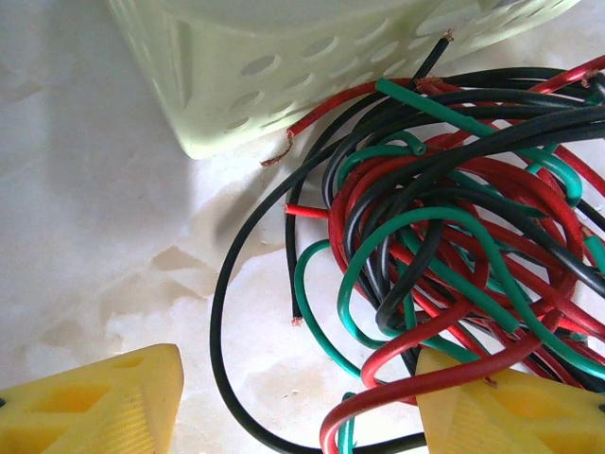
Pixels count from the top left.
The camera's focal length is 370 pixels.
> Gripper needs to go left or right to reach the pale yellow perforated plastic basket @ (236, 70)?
left
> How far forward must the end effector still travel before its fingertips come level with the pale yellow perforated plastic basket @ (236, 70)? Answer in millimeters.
8 mm
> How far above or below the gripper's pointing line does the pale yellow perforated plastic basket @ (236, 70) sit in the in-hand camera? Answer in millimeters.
68 mm up
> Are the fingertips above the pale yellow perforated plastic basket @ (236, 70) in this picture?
no
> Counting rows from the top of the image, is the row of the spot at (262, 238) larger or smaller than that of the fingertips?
smaller
